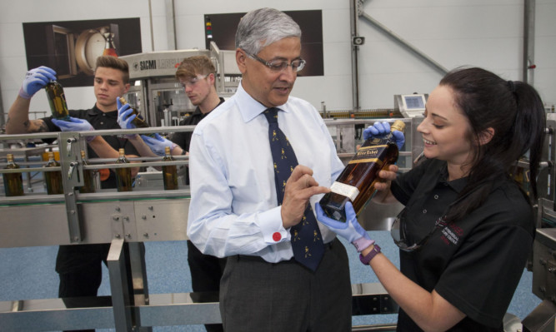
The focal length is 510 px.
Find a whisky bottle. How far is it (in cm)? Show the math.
Location: (361, 175)
Opposite edges: (329, 216), (403, 121)
Span in pixels = √((403 - 329)² + (216 - 121)²) = 120 px
Real span ≈ 31.1 cm
Distance from the camera = focal length × real span / span in pixels = 510 × 31.1 / 120 = 132.2 cm
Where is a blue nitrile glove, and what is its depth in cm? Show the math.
Location: (347, 227)
Opposite edges: (315, 205), (372, 244)
Span in pixels = √((372 - 315)² + (244 - 205)²) = 69 px
Real span ≈ 16.7 cm
Distance from the camera = focal length × real span / span in pixels = 510 × 16.7 / 69 = 123.4 cm
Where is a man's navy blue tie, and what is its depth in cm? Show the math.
Location: (282, 174)
Opposite edges: (268, 109), (313, 270)
Span in pixels = √((313 - 268)² + (270 - 109)²) = 167 px
Real span ≈ 45.2 cm
Distance from the camera = focal length × real span / span in pixels = 510 × 45.2 / 167 = 138.0 cm
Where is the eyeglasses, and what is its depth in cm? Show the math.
Location: (279, 63)
Opposite edges: (245, 53), (303, 66)
Span in pixels = √((303 - 245)² + (66 - 53)²) = 59 px
Real span ≈ 15.6 cm
Distance from the camera = focal length × real span / span in pixels = 510 × 15.6 / 59 = 134.8 cm
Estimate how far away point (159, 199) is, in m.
1.835
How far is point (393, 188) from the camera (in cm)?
150.8
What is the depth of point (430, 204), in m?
1.330
